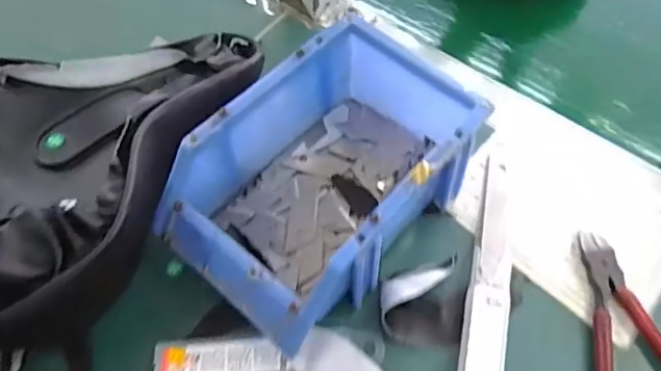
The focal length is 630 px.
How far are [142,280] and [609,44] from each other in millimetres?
500

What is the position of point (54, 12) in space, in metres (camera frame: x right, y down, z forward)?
(-0.218, -0.139, 0.521)

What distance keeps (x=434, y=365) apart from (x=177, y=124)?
0.689ft

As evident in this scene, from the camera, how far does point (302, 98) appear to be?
41.3 cm

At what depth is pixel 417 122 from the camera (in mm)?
426

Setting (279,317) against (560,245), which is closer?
(279,317)

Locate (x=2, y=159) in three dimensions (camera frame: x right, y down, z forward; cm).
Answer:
(-19.5, -1.6, 39.5)

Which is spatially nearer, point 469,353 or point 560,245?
point 469,353

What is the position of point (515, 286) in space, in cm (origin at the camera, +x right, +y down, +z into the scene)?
(11.6, 6.2, 38.3)

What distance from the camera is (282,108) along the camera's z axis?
1.318 ft

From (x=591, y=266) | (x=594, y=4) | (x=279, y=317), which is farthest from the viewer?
(x=594, y=4)

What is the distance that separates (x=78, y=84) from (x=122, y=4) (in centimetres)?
15.4

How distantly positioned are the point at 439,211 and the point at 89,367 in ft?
0.75

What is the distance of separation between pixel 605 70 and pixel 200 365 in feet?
1.64

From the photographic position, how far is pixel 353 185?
422mm

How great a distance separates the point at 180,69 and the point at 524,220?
0.25 meters

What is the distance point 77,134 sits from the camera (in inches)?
15.53

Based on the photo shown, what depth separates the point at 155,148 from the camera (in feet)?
1.22

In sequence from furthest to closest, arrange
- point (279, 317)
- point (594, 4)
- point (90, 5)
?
point (594, 4), point (90, 5), point (279, 317)

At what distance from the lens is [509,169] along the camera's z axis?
0.43 m

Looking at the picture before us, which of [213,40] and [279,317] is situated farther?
[213,40]

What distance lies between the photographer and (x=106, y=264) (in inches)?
13.36

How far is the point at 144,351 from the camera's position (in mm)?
375
